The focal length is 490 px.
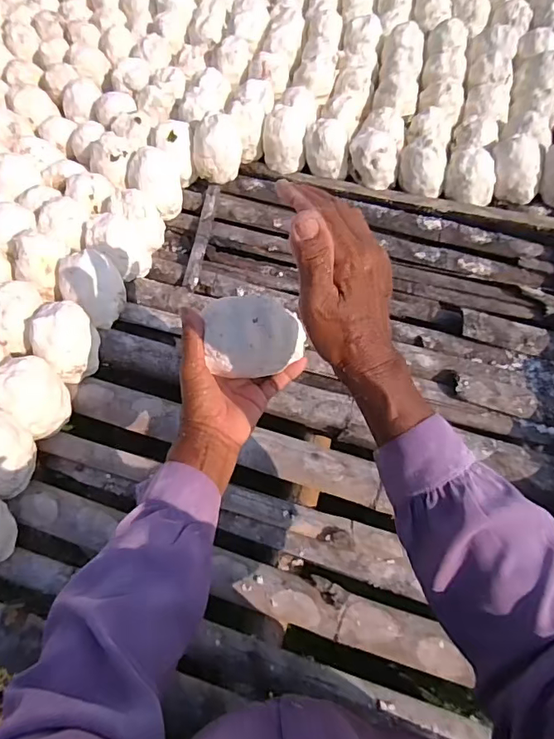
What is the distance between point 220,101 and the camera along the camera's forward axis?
83.9cm

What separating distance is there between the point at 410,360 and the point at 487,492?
36.6 cm

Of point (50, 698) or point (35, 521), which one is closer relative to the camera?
point (50, 698)

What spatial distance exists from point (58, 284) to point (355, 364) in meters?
0.48

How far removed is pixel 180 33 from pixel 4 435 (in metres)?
0.85

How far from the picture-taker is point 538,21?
93.3 centimetres

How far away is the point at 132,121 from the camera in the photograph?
2.551 ft

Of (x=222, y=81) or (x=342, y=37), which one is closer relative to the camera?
(x=222, y=81)

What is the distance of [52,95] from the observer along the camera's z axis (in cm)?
83.6

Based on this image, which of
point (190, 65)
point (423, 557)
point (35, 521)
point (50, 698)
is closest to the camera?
point (50, 698)

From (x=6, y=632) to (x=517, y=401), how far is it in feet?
2.10

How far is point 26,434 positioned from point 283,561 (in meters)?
0.32

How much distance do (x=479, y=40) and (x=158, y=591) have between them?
1048 mm

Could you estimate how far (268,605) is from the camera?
0.54 metres

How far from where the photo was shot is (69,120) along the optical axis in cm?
81.7

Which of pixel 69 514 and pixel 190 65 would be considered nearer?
pixel 69 514

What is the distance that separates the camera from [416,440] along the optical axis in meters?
0.34

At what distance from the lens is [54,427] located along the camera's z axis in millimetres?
587

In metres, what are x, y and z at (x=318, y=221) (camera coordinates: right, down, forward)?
(0.026, -0.095, 0.308)

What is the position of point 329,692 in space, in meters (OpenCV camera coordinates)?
(0.047, 0.303, 0.491)

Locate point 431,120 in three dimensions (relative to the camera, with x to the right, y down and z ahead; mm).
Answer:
(260, -422, 813)

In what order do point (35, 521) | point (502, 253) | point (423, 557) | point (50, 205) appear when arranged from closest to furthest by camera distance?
point (423, 557) < point (35, 521) < point (50, 205) < point (502, 253)

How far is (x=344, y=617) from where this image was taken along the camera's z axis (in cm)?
53.7
